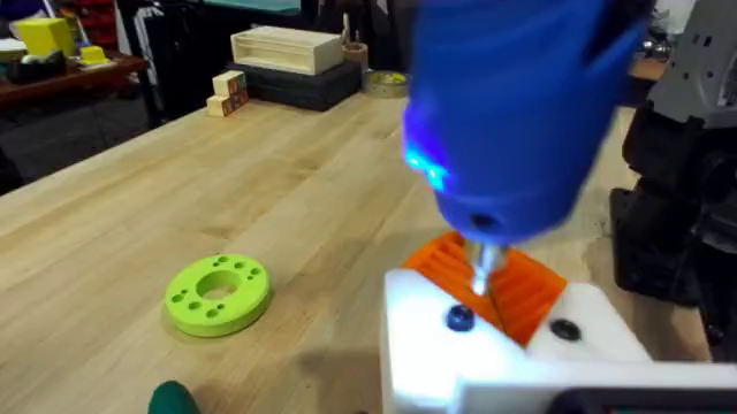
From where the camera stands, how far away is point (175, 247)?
44.4cm

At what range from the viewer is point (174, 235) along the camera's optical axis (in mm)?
464

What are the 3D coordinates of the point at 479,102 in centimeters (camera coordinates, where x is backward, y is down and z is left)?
(-7.6, -2.0, -2.1)

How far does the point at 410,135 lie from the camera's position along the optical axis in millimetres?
90

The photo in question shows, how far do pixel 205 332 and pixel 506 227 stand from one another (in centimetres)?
31.0

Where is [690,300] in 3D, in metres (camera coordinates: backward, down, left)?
(-0.391, 0.084, -0.304)

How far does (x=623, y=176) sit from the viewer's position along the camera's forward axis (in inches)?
23.69

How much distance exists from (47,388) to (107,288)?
104 millimetres

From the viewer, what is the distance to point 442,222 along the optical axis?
495 millimetres

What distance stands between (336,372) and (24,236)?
38.5 centimetres

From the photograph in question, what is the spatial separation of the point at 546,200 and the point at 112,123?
121.96 inches

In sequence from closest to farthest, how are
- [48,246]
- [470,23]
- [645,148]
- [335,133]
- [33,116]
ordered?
[470,23] → [645,148] → [48,246] → [335,133] → [33,116]

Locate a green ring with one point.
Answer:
[217, 292]

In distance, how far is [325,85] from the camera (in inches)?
30.17

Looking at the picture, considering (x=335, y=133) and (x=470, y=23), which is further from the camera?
(x=335, y=133)

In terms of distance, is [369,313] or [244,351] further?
[369,313]

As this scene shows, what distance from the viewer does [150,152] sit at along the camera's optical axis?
630mm

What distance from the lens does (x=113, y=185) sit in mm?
548
